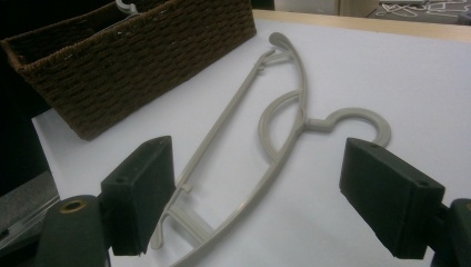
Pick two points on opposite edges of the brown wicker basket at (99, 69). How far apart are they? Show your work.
True span ≈ 36.8 cm
Edges: (39, 92), (252, 20)
Span in the image = √((252 - 39)² + (92 - 20)²) = 225 px
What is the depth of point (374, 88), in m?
0.298
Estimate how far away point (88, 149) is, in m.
0.346
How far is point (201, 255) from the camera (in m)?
0.202
